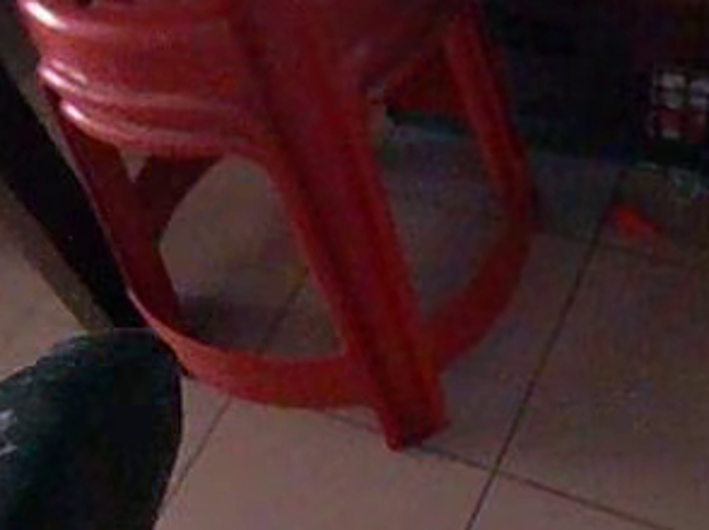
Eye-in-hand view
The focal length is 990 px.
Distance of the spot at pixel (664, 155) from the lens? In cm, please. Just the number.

99.4

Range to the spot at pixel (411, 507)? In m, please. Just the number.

0.859

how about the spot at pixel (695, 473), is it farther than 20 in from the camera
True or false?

true

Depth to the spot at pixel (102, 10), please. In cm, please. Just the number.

60.5

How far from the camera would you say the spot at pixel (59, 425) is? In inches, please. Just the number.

3.0

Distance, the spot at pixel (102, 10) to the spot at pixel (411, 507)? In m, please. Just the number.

0.489

